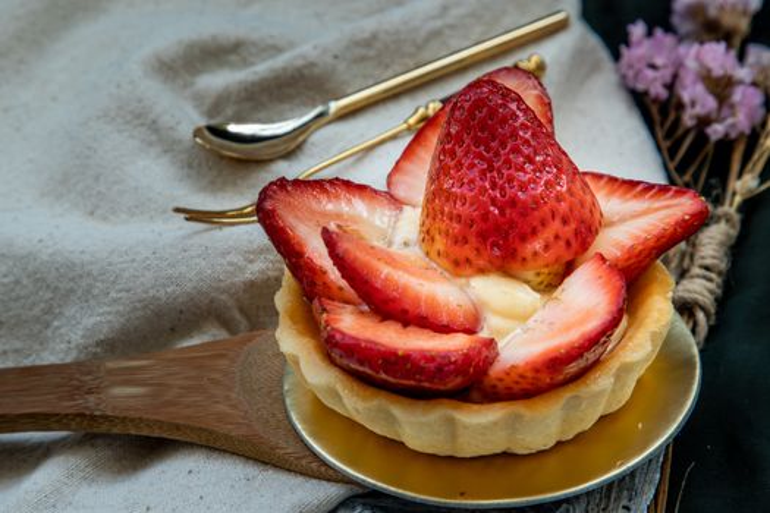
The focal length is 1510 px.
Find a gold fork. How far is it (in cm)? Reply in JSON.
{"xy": [358, 148], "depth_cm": 37.9}
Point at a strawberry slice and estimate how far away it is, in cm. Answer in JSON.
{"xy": [503, 191], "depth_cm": 28.7}
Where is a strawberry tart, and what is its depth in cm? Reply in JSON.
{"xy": [477, 279], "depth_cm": 29.0}
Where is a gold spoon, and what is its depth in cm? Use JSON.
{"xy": [360, 98], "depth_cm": 39.3}
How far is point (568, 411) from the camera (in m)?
0.283
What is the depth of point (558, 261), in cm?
29.0
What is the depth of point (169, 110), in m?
0.387
